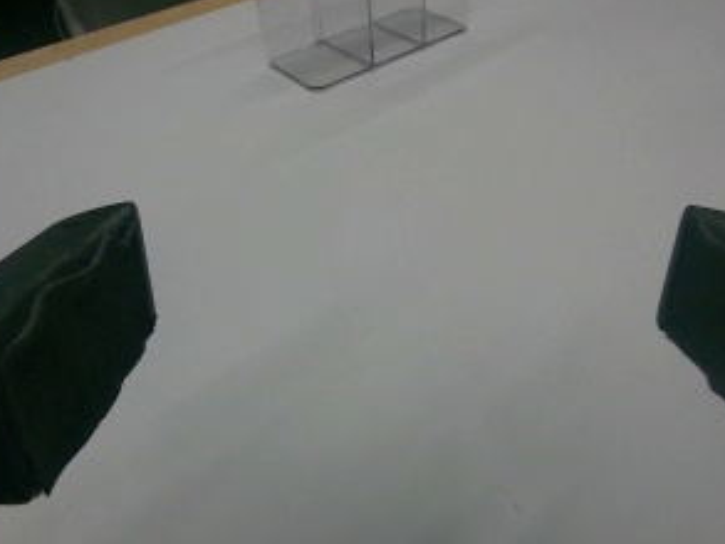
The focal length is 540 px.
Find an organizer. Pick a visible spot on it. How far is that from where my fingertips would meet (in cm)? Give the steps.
Where the fingertips would meet: at (392, 224), depth ≈ 10.8 cm
Organizer: at (355, 6), depth ≈ 30.0 cm
Ahead = object depth − fingertip depth = 30.0 − 10.8 = 19.2 cm
Right of the fingertips ≈ -1.2 cm
Down from the fingertips ≈ -13.1 cm
Distance = √(ahead² + right² + down²) = √(19.2² + (-1.2)² + (-13.1)²) = 23.3 cm
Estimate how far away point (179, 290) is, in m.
0.204
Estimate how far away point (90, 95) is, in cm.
33.4
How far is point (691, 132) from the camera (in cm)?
25.9
